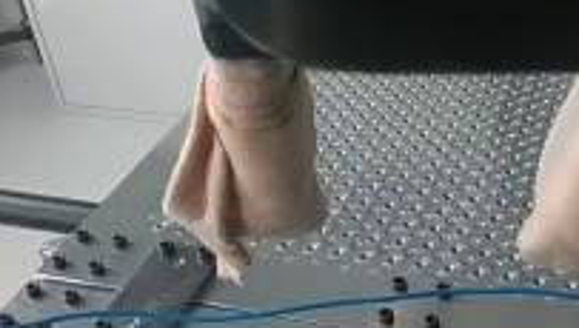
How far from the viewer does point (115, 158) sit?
2005 millimetres

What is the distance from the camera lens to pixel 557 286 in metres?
0.544

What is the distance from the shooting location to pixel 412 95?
775mm

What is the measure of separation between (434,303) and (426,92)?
27.6cm

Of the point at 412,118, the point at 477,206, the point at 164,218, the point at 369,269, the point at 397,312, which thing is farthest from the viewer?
the point at 412,118

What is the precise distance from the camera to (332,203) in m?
0.653

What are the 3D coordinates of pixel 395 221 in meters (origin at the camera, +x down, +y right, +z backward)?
(0.042, 0.076, -0.625)

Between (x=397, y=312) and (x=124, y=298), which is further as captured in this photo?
(x=124, y=298)

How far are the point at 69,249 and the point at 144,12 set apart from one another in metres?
1.358

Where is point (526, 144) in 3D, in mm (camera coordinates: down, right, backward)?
(-16, 191, -687)

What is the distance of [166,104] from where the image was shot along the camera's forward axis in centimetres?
207.6

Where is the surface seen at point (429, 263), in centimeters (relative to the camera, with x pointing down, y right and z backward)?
(6.8, 9.5, -58.2)

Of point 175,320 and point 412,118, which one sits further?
point 412,118

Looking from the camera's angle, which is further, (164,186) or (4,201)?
(4,201)

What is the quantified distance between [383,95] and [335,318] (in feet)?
0.941

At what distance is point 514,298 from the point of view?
54.2 cm

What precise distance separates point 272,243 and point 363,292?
8.6cm

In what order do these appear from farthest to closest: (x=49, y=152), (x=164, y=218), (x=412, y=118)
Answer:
(x=49, y=152) → (x=412, y=118) → (x=164, y=218)

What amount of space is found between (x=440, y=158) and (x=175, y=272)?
0.227m

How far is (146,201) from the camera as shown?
68.9 centimetres

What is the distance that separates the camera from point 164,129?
6.837ft

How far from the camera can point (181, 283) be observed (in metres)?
0.594

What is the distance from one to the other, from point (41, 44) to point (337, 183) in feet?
5.282
